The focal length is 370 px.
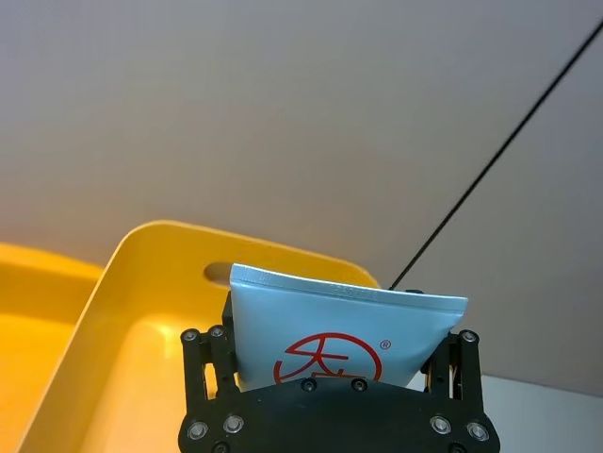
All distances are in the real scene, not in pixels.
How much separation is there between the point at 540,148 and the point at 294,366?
21.4 cm

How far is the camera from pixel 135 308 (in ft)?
1.025

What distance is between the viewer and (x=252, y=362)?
13.9cm

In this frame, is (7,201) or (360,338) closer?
(360,338)

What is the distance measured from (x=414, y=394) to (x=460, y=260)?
0.218m

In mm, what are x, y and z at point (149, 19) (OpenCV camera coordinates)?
(-81, -109, 193)

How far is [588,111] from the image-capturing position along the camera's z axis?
222mm

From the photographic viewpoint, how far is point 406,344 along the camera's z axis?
130 millimetres

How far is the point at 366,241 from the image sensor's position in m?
0.298

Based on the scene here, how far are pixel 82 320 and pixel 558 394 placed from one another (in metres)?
0.542

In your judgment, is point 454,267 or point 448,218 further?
point 454,267

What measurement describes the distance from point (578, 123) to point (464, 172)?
7.1 centimetres

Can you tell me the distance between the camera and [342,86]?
21.5 centimetres

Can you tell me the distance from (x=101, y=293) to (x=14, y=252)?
94 mm

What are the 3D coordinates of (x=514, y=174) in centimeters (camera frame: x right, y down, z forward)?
(14.6, -3.6, 25.3)

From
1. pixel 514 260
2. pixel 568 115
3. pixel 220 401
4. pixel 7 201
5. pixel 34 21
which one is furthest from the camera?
pixel 514 260

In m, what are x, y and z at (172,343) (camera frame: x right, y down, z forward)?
(-0.116, 0.105, 0.329)

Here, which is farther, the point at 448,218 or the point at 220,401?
the point at 448,218

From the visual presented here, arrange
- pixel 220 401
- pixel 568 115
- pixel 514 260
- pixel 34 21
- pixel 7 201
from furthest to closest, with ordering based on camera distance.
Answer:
pixel 514 260
pixel 7 201
pixel 568 115
pixel 34 21
pixel 220 401

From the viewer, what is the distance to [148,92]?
21.9 cm

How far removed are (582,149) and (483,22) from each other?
0.115m

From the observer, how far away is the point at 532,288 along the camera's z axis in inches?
13.11

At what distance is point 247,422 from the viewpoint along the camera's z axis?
0.109m
